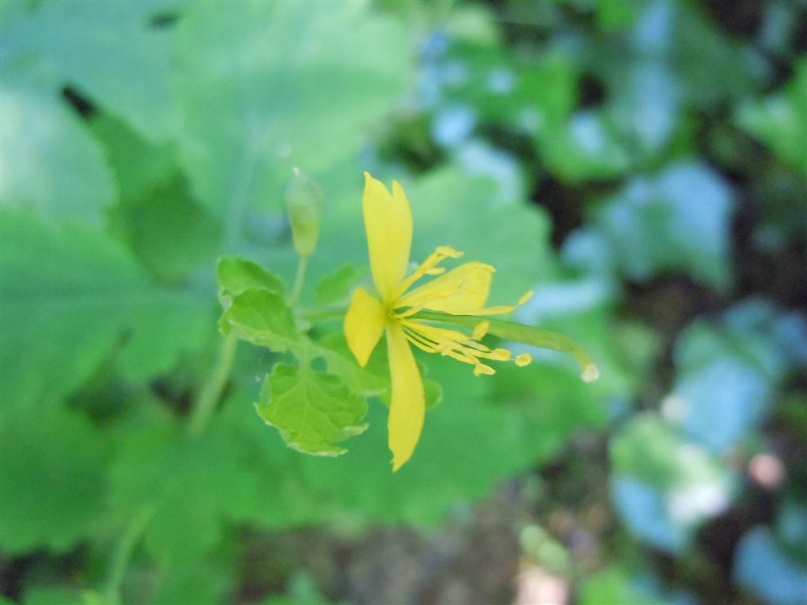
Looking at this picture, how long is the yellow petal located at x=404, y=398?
1.1 centimeters
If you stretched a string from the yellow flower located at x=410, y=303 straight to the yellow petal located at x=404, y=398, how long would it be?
0.9 centimeters
